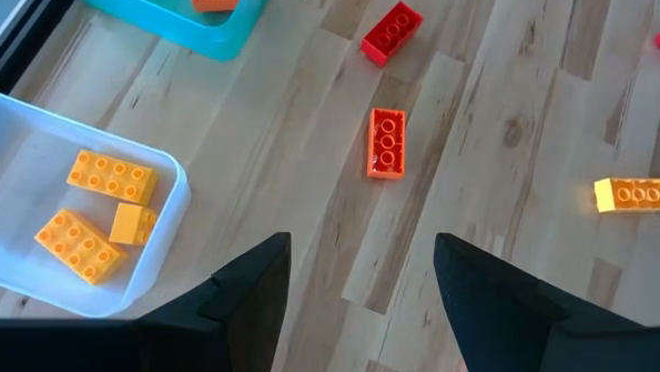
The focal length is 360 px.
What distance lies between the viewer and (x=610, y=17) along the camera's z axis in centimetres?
42.5

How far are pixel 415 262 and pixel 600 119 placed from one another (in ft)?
0.89

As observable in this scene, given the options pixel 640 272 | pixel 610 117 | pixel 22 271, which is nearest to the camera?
pixel 22 271

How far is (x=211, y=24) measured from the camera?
0.38 meters

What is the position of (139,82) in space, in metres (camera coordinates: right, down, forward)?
(-0.189, -0.102, 0.357)

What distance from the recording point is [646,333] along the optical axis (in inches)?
1.70

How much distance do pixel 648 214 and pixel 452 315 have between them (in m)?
0.41

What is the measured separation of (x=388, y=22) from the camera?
37.5cm

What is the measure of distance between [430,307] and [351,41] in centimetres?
28.4

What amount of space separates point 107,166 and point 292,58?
0.20 m

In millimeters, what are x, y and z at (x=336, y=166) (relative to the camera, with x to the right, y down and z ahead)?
(7, -20, 356)

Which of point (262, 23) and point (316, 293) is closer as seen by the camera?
point (316, 293)

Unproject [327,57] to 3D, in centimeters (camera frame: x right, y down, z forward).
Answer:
(-0.2, -13.6, 38.2)

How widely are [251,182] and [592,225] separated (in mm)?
350

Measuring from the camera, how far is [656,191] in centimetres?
35.2

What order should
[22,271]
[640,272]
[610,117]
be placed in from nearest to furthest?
[22,271]
[640,272]
[610,117]

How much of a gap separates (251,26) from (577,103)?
0.36 m

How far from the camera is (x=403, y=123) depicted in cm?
35.0

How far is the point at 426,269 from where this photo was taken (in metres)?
0.34

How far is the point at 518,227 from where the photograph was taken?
0.36 m

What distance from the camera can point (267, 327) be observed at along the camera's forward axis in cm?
8.1

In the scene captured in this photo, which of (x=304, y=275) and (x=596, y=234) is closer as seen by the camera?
(x=304, y=275)

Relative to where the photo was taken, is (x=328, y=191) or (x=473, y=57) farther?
(x=473, y=57)
